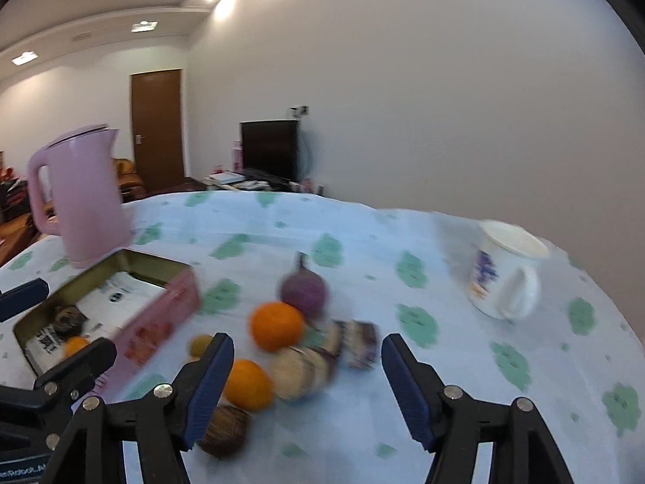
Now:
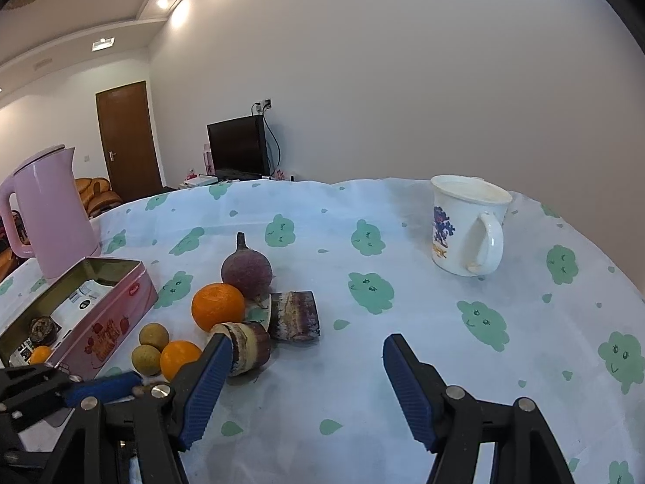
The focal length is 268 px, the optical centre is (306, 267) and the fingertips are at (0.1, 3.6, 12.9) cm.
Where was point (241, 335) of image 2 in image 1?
[315, 363]
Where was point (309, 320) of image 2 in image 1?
[369, 350]
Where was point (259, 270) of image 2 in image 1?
[320, 294]
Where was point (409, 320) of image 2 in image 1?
[448, 355]
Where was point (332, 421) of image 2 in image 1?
[387, 445]
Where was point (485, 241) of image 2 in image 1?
[522, 290]
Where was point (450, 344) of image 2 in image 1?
[481, 381]
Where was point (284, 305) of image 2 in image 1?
[348, 334]
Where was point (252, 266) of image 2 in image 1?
[315, 290]
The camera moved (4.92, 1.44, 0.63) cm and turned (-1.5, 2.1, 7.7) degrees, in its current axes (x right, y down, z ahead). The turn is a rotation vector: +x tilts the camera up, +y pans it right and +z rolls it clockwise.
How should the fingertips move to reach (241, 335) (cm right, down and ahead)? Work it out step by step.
In image 1: (315, 363)
Lens distortion: small
Without the rotation = (315, 363) rotated by (1.5, -2.1, -7.7) degrees = (317, 354)
Shift in x = 317 − 241 = 76 px
Pixels from centre = 317 − 306 = 11 px
Depth = (focal length × move right − pixels from centre × move ahead) / shift = (268 × 4.92 − 11 × 0.63) / 76 = (1318.56 − 6.93) / 76 = 1311.63 / 76 = 17.3 cm
Right of the camera ≈ -4.4 cm
Down from the camera ≈ 4.5 cm
From the fingertips = (right, down, depth) − fingertips = (-4.4, 4.5, 17.3) − (0.1, 3.6, 12.9) = (-4.5, 0.9, 4.4) cm
Between the fingers? no
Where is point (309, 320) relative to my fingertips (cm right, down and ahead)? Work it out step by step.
In image 1: (369, 350)
Lens distortion: too large to triangulate
Estimated depth ≈ 19.4 cm
Right of the camera = (x − centre x) × depth / focal length = (309 − 306) × 19.4 / 268 = 0.2 cm
Down from the camera = (y − centre y) × depth / focal length = (320 − 267) × 19.4 / 268 = 3.8 cm
From the fingertips = (right, down, depth) − fingertips = (0.2, 3.8, 19.4) − (0.1, 3.6, 12.9) = (0.1, 0.2, 6.5) cm
Between the fingers? no
